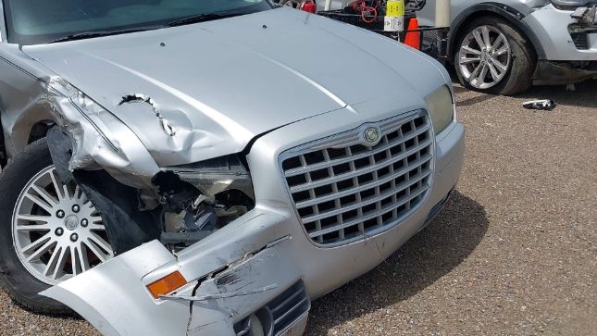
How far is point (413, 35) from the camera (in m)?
6.29
